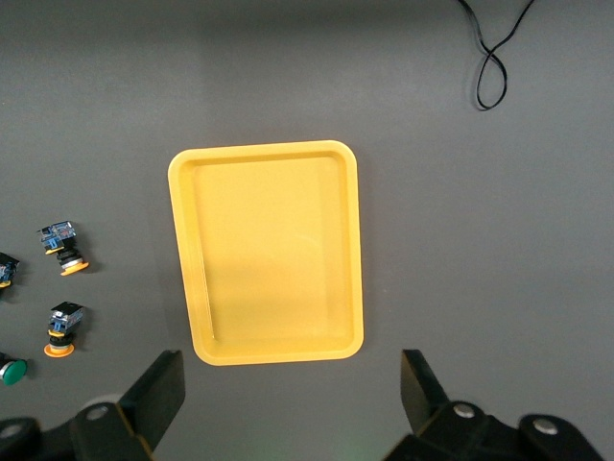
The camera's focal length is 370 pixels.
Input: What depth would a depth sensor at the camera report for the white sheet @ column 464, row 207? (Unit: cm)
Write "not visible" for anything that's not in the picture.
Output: not visible
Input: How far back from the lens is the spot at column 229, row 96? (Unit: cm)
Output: 52.4 cm
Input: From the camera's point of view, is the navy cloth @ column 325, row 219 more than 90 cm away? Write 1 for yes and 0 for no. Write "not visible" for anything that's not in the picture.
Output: not visible
